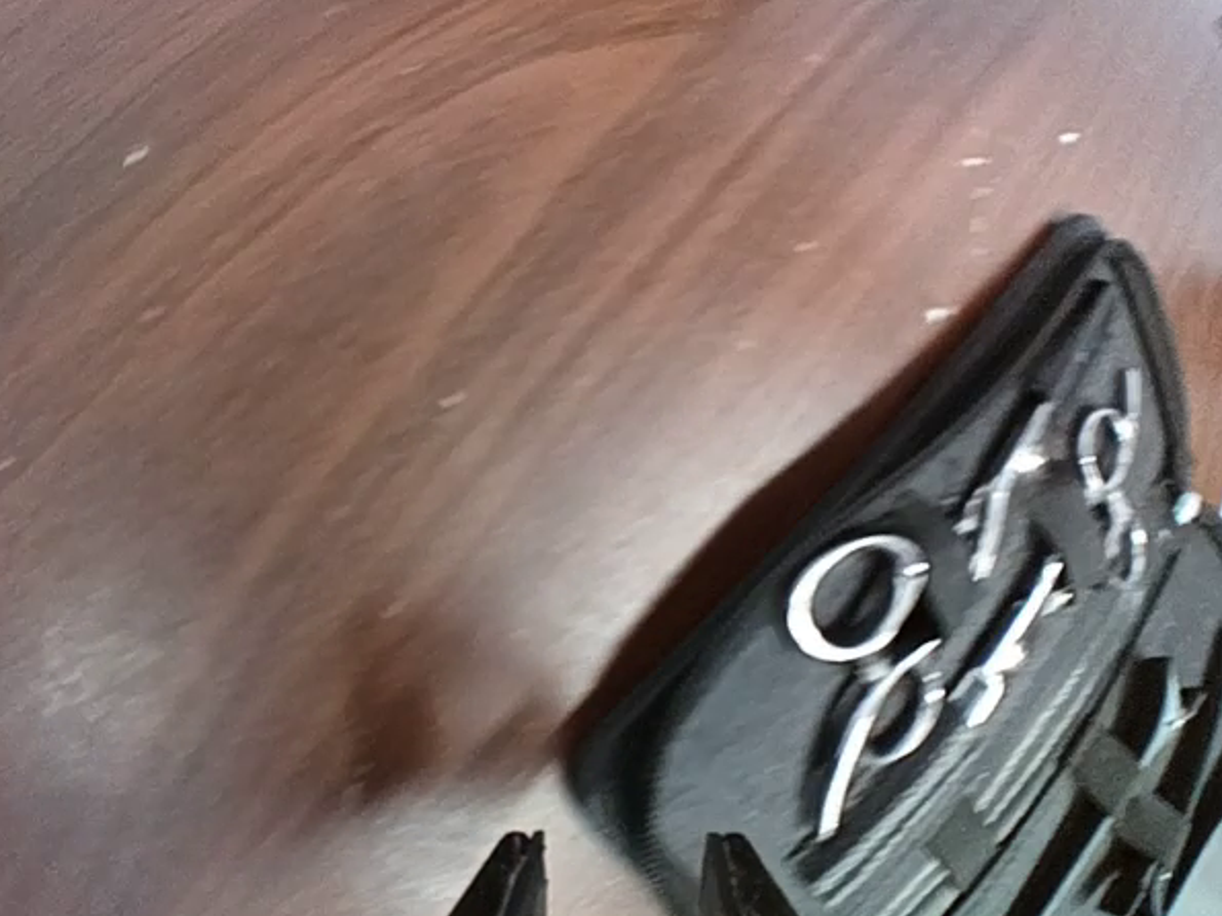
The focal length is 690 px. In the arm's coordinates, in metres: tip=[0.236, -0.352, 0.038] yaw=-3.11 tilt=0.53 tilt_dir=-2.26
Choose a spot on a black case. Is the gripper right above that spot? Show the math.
Black case: pixel (1025, 847)
Going straight down, the gripper lands at: (571, 794)
Offset right in the image ≈ 0.133 m
Offset up in the image ≈ -0.047 m
Image right, in the arm's axes = (cos(yaw), sin(yaw)) = (cos(-3.11), sin(-3.11)) = (-1.000, -0.032)
Image up, in the arm's axes = (-sin(yaw), cos(yaw)) = (0.032, -1.000)
Move = offset right * image right + offset up * image up = 0.133 * (-1.000, -0.032) + (-0.047) * (0.032, -1.000) = (-0.135, 0.043) m
New position = tip + move = (0.236, -0.352) + (-0.135, 0.043) = (0.101, -0.309) m
Length of the move = sqrt((-0.135)^2 + 0.043^2) = 0.142 m
Lined up (within 0.02 m)? 0.142 >= 0.02, so no
